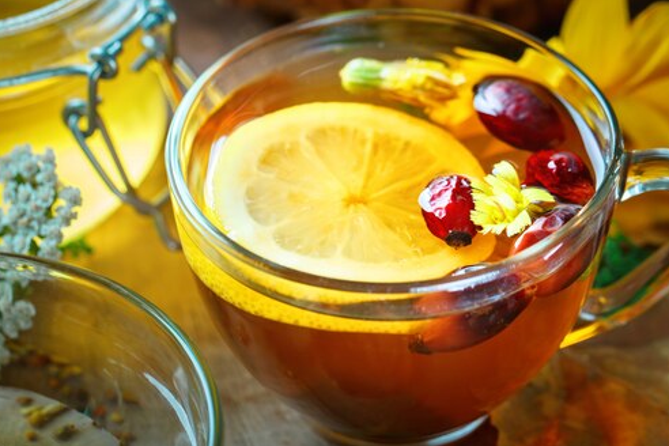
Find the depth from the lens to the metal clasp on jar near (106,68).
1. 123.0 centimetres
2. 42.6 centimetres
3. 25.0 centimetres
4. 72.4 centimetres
2
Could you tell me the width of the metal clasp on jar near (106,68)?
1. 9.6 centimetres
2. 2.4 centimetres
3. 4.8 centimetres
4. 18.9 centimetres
2
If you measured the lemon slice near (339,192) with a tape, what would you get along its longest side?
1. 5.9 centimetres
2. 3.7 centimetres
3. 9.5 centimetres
1
